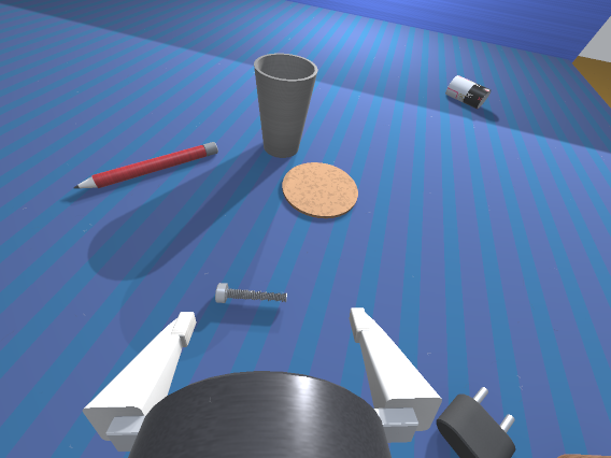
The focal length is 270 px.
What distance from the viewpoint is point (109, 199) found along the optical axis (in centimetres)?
26.5

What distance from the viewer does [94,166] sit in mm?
290

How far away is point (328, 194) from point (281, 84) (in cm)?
12.0

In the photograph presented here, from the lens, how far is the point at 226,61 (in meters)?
0.487

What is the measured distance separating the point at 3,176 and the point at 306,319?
340mm

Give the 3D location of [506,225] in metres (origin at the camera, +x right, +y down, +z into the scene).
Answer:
(0.224, -0.005, 0.312)

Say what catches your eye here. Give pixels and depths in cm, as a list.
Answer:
- battery [468,91]: 46.7 cm
- charger [477,435]: 16.8 cm
- cup [283,100]: 27.1 cm
- marker [148,167]: 28.4 cm
- bolt [245,295]: 21.3 cm
- coaster [320,190]: 30.4 cm

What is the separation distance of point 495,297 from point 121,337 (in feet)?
1.024

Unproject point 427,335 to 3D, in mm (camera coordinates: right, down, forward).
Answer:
(97, 86, 223)

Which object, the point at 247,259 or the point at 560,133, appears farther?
the point at 560,133

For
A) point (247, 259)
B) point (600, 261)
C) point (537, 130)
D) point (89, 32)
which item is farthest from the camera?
point (89, 32)

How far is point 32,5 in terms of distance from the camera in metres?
0.548

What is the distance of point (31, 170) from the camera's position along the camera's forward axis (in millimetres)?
275

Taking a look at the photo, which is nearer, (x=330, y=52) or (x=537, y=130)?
(x=537, y=130)

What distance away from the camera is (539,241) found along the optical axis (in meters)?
0.303

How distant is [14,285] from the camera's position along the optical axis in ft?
0.666

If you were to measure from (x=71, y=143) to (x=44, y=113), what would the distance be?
0.275ft

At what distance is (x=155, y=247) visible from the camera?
239 mm
